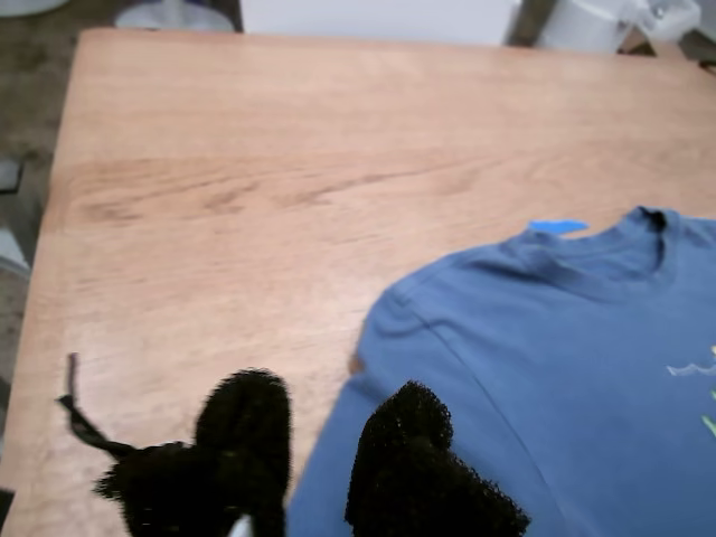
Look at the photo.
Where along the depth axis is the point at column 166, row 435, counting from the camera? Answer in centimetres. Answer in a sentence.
I'd estimate 22.5cm.
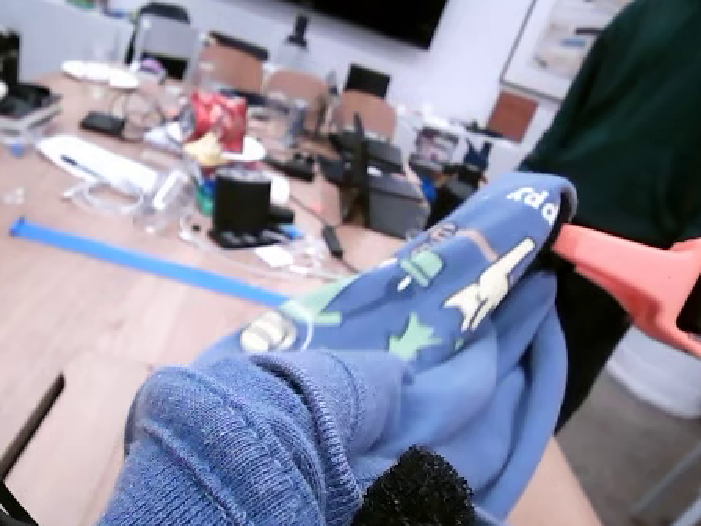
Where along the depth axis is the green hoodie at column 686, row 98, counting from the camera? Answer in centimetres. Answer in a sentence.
I'd estimate 100.4cm.
